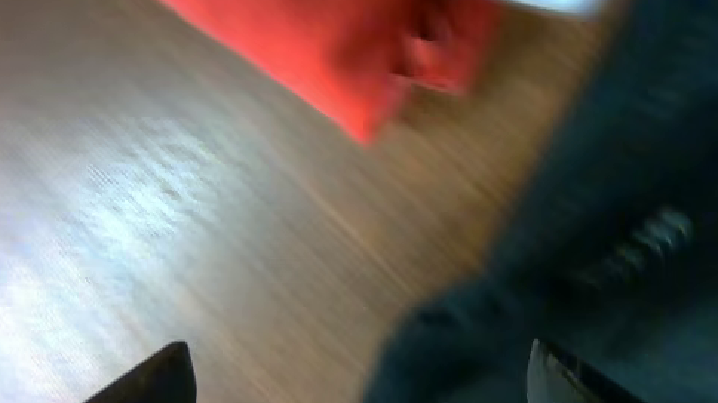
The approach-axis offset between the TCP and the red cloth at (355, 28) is 54 mm.
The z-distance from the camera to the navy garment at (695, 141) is 130 mm.
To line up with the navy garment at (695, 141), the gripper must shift right.
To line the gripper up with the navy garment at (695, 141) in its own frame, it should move 90 mm right and 28 mm up.
